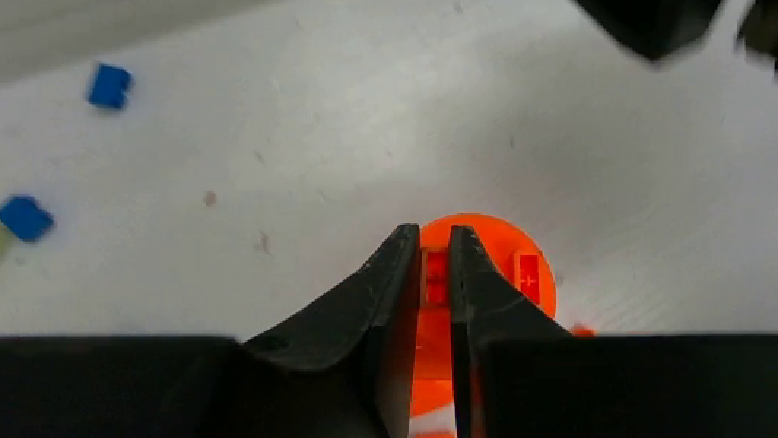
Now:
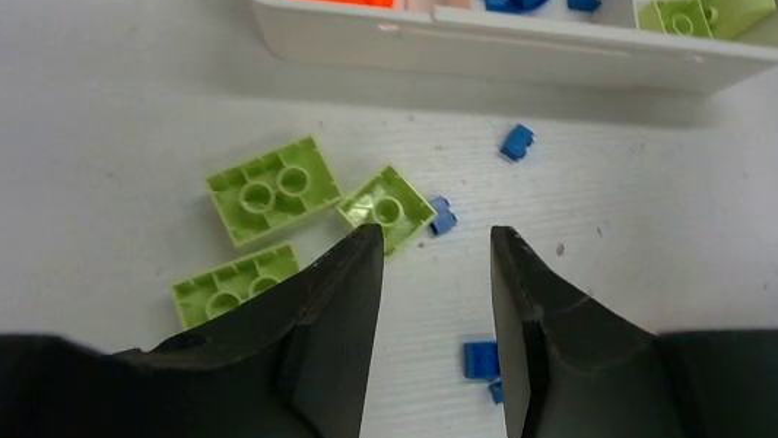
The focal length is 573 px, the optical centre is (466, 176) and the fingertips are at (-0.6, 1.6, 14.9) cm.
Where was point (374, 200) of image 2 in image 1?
out of view
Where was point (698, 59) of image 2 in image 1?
out of view
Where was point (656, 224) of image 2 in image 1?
[337, 119]
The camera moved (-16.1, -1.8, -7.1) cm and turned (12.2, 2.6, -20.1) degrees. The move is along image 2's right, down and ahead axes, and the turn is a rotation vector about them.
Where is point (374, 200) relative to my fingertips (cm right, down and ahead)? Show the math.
Match in image 1: out of view, so can't triangulate
Estimated depth ~ 24.8 cm
Right of the camera = (x - centre x) * depth / focal length = (374 - 466) * 24.8 / 573 = -4.0 cm
Down from the camera = (y - centre y) * depth / focal length = (200 - 176) * 24.8 / 573 = 1.0 cm
Offset = (right, down, depth) - fingertips = (-4.0, 1.0, 24.8) - (-0.6, 1.6, 14.9) = (-3.4, -0.6, 9.9) cm
Would closing now pinch that exact spot? no
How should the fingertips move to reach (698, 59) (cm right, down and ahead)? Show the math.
Match in image 1: out of view, so can't triangulate
Estimated depth ~ 27.5 cm
Right of the camera = (x - centre x) * depth / focal length = (698 - 466) * 27.5 / 573 = 11.1 cm
Down from the camera = (y - centre y) * depth / focal length = (59 - 176) * 27.5 / 573 = -5.6 cm
Offset = (right, down, depth) - fingertips = (11.1, -5.6, 27.5) - (-0.6, 1.6, 14.9) = (11.7, -7.2, 12.6) cm
Would closing now pinch that exact spot? no
